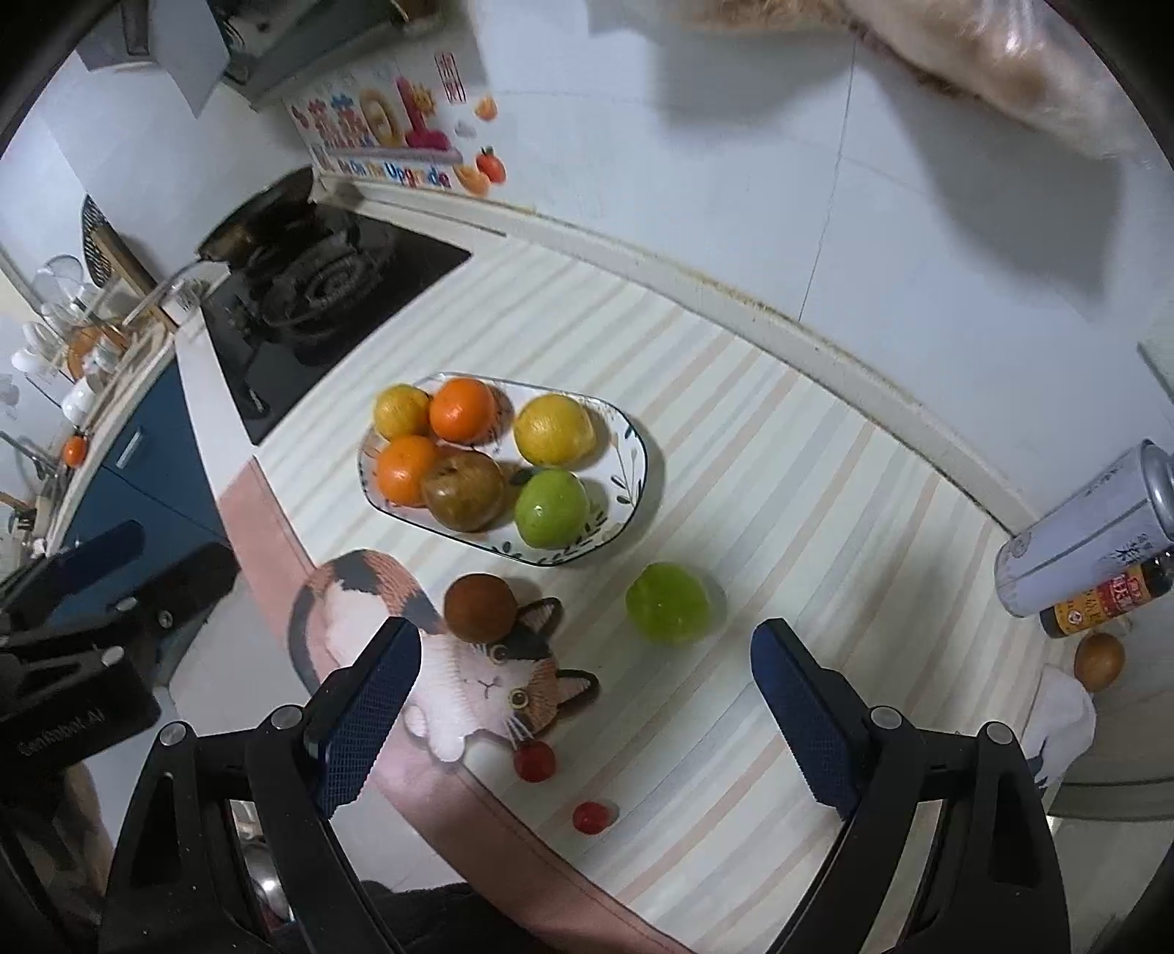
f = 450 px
What gripper opening do I need for the round green fruit near (668, 602) (inches)?
2.3 in
In this picture, how far from the camera is the round brown fruit near (481, 607) (inches)?
12.3 in
Which one is deeper in the image, the round green fruit near (668, 602) or the striped mat near (807, 514)?
The striped mat
